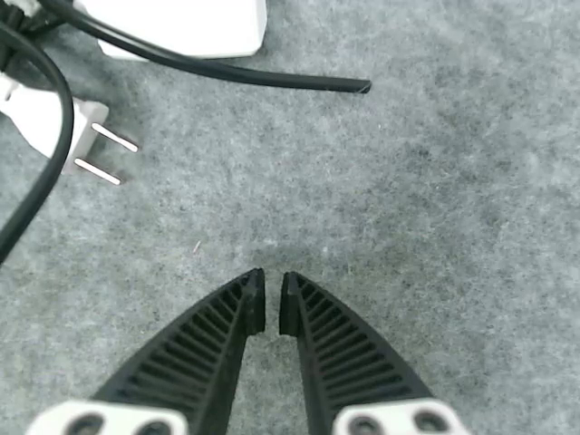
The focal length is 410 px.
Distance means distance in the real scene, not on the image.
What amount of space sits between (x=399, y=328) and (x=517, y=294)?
0.148 ft

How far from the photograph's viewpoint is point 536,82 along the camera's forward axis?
154 millimetres

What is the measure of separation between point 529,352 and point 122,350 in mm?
140

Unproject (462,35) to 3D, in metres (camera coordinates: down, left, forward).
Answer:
(-0.068, -0.061, 0.153)

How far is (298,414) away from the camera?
0.137m

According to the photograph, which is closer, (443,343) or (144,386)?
(144,386)

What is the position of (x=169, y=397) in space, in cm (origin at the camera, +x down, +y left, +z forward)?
(3.5, 2.5, 8.0)

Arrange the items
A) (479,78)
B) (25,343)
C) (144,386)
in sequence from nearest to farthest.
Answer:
1. (144,386)
2. (25,343)
3. (479,78)

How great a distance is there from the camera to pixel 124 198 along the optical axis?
5.44 inches

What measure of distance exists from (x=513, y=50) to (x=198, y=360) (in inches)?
6.03

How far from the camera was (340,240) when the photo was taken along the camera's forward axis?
14.3 centimetres

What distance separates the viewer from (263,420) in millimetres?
136

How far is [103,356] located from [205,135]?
0.080 metres

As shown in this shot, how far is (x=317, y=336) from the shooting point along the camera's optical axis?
10.1cm

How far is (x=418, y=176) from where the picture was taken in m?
0.147

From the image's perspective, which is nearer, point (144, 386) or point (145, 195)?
point (144, 386)

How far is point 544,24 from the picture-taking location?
0.511ft

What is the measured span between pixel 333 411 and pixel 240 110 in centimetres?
10.3

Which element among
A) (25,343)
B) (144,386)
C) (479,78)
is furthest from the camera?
(479,78)

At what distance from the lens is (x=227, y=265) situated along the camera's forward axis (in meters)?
0.139

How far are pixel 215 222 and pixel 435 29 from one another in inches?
4.22

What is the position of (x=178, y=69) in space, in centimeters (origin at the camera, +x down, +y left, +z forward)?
(-4.8, 3.8, 13.1)
